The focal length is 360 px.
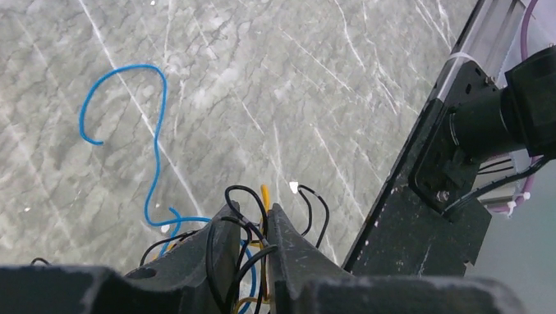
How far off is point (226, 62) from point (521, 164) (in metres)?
0.375

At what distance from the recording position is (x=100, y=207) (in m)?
0.223

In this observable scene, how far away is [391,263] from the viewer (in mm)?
314

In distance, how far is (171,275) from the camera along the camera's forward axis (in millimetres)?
72

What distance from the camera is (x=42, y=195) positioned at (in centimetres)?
21.0

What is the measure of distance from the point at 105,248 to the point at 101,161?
0.187 feet

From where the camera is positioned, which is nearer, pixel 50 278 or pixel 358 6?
pixel 50 278

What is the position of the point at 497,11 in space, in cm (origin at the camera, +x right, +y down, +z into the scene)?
(30.4, -20.1, 50.2)

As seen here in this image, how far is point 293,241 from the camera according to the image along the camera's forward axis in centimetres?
9.8

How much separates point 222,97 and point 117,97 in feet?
0.255

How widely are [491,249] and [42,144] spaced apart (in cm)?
41.9

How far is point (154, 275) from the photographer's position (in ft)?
0.234

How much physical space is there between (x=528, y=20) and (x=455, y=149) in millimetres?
292

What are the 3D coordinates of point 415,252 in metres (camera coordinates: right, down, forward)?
(0.127, 0.088, 0.328)

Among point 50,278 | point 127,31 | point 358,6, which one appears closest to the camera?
point 50,278

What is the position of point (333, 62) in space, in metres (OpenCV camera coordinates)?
(0.053, -0.090, 0.342)

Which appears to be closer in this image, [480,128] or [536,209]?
[480,128]

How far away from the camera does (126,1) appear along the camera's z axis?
26.4 cm

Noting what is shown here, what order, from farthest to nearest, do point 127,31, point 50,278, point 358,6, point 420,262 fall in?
point 358,6 → point 420,262 → point 127,31 → point 50,278

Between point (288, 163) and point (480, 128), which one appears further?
point (480, 128)

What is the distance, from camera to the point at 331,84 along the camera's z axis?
33.5 centimetres

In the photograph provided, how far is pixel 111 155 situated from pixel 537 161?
1.136 feet

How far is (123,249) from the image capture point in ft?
0.730
